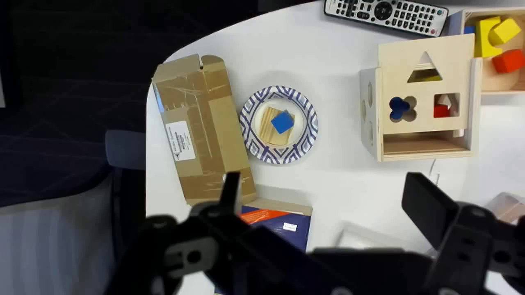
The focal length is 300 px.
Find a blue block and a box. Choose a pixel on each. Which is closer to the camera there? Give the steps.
Blue block: at (283, 121), depth ≈ 56.5 cm
Box: at (425, 104), depth ≈ 43.7 cm
Comparison: 43.7 < 56.5
Answer: box
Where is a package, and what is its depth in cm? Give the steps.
Location: (205, 131)
Opposite edges: (185, 57), (218, 194)
Apparent span = √((218 − 185)² + (194 − 57)²) = 141 px
Physical span ≈ 26.2 cm
Depth = focal length × physical span / apparent span = 300 × 26.2 / 141 = 55.7 cm
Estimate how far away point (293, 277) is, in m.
0.075
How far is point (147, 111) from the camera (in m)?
0.629
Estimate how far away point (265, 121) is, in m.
0.604
